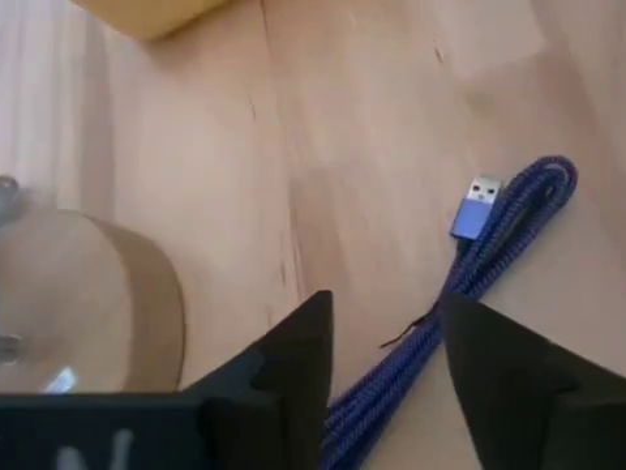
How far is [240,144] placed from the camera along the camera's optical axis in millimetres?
237

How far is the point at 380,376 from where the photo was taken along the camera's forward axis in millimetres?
162

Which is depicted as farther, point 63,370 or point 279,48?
point 279,48

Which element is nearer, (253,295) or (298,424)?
(298,424)

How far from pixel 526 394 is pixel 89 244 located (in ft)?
0.68

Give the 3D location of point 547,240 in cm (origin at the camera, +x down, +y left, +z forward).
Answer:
(0.2, -9.3, 16.0)

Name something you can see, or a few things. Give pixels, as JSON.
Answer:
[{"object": "blue cable", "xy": [480, 263]}]

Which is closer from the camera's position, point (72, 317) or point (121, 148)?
point (72, 317)

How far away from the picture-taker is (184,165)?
0.25 meters

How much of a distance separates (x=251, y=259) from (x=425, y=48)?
13.6 centimetres

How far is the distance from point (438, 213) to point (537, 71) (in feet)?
0.26

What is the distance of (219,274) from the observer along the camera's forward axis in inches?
8.58

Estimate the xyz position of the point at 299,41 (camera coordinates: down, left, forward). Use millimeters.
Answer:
(-110, 7, 241)

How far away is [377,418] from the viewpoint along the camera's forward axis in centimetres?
16.1

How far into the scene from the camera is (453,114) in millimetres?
191

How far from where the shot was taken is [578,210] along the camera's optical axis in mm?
158

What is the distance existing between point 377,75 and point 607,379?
18.7cm

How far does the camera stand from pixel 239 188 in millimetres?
229
